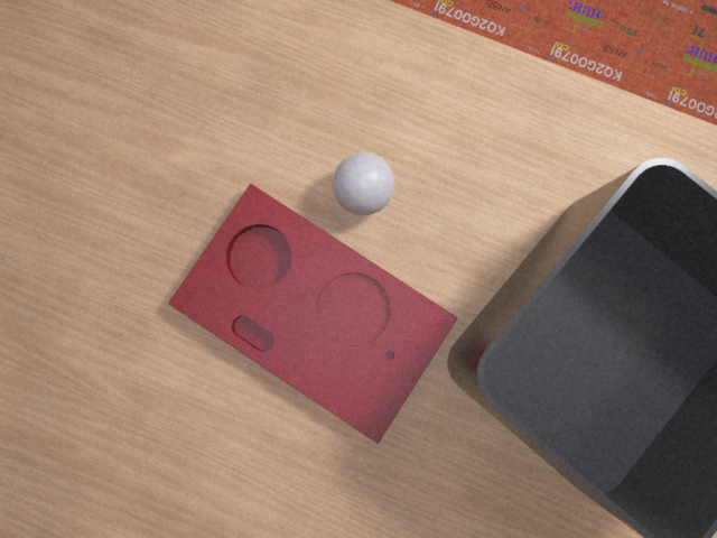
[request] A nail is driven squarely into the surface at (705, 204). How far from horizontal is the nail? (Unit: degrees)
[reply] 0
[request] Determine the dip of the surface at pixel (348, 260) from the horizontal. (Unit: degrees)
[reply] 0
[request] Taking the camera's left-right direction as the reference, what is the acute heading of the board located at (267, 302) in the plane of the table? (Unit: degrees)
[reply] 33
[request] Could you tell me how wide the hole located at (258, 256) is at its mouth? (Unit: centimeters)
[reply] 4
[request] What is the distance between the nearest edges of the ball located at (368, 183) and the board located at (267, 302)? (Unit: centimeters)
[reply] 2
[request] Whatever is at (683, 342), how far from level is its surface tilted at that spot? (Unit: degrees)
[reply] 0
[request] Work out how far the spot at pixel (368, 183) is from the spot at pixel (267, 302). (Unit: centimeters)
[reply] 10
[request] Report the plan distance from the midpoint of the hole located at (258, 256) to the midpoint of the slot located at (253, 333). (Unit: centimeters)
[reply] 5
